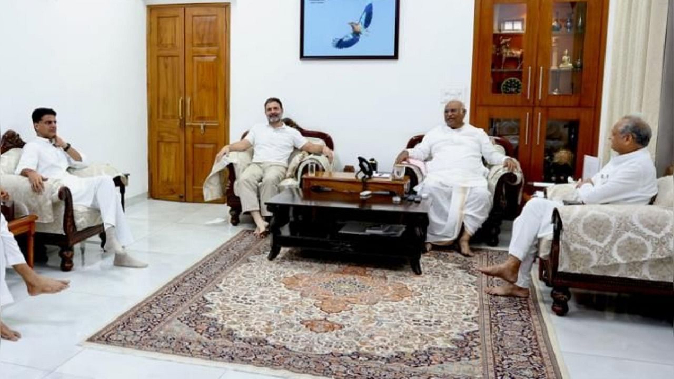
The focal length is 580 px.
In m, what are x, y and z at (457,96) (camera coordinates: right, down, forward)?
(1.13, -0.87, 5.46)

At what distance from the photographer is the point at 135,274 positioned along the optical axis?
3.83 meters

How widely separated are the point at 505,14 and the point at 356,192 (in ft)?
7.41

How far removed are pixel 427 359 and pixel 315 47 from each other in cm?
380

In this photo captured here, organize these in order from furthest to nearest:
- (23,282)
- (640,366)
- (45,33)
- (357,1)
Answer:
(357,1)
(45,33)
(23,282)
(640,366)

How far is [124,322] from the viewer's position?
9.86 feet

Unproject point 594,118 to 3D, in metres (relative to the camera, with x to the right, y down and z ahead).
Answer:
(2.31, -0.64, 5.20)

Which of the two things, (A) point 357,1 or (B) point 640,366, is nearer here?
(B) point 640,366

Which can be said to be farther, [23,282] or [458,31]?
[458,31]

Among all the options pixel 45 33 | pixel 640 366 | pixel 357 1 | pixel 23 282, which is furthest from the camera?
pixel 357 1

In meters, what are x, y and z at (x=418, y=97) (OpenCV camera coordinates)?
(0.79, -0.89, 5.57)

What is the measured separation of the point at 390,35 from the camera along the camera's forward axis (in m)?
5.53

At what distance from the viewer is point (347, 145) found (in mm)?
5789

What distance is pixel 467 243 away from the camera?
4.50m

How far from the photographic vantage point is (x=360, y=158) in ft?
14.5

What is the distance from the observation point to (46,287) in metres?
3.09

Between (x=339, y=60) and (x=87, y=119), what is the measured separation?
2.40 metres

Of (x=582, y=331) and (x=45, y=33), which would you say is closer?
(x=582, y=331)

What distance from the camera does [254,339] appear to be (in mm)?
2857

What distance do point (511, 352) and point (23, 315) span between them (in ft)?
8.25

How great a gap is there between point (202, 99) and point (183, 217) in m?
1.33

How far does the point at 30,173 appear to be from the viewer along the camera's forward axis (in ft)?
12.5

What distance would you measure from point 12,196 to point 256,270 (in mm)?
1653
